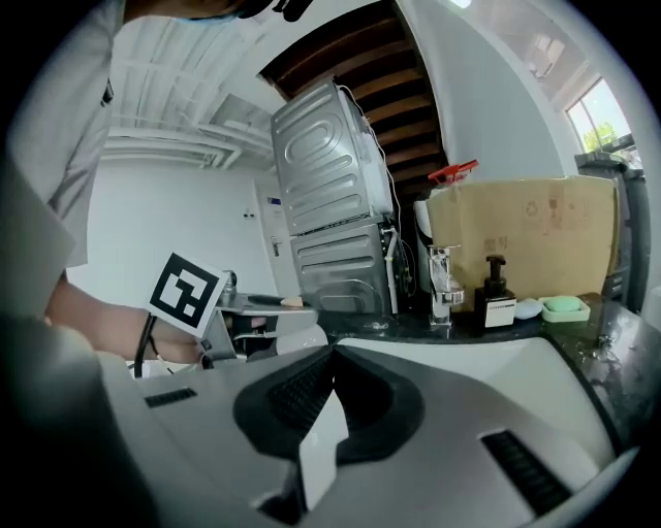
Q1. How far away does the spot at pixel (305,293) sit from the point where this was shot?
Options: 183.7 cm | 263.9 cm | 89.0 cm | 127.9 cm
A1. 89.0 cm

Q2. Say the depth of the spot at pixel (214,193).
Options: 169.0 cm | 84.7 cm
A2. 169.0 cm

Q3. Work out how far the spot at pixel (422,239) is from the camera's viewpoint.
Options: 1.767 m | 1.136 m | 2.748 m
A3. 1.136 m

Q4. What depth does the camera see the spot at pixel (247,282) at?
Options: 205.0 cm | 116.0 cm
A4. 205.0 cm

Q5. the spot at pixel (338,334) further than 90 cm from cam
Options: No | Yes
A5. No

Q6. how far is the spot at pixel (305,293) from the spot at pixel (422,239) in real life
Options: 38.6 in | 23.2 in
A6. 38.6 in

